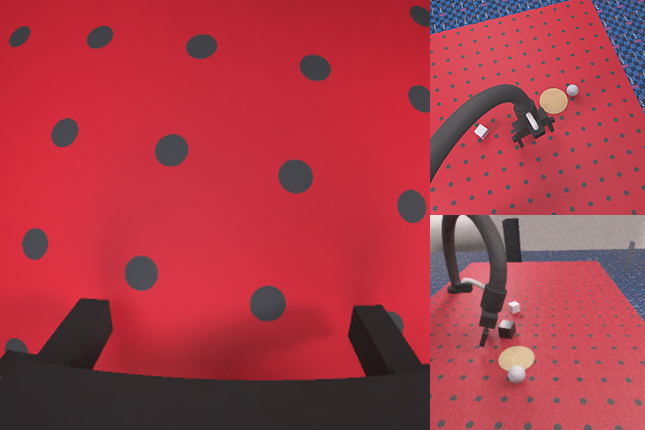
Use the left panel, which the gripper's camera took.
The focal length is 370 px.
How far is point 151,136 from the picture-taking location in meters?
0.164

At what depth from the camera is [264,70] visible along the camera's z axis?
0.164 metres

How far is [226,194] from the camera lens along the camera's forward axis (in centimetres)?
15.8

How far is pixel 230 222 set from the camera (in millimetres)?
156

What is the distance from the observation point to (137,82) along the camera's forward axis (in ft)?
0.552

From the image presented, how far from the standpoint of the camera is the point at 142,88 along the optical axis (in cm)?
16.8

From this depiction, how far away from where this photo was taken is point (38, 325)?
0.513 ft

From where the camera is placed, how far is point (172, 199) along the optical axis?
0.159 meters
